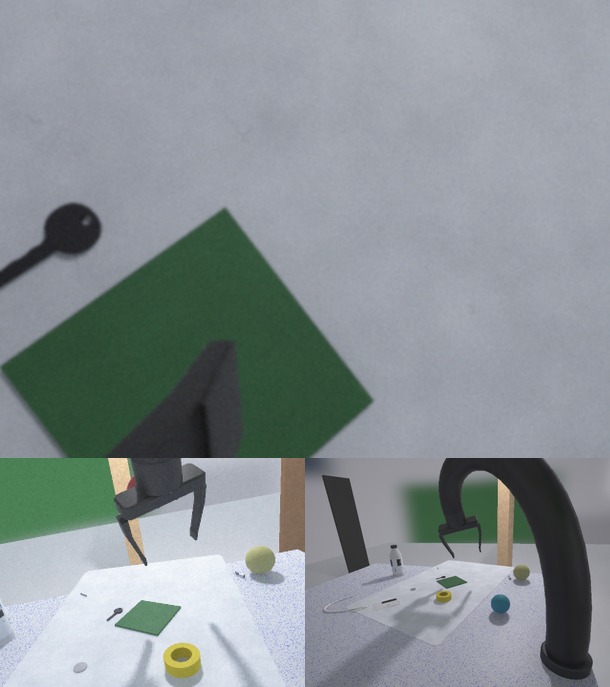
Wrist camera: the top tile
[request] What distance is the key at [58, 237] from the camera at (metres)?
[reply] 0.204
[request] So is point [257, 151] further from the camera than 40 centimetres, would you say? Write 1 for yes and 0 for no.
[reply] 0
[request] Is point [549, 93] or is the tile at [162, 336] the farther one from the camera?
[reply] point [549, 93]
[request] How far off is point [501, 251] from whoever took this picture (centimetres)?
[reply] 22.5
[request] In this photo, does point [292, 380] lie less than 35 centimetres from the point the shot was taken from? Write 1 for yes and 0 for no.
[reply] 1
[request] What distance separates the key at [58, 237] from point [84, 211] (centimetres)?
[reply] 1.3
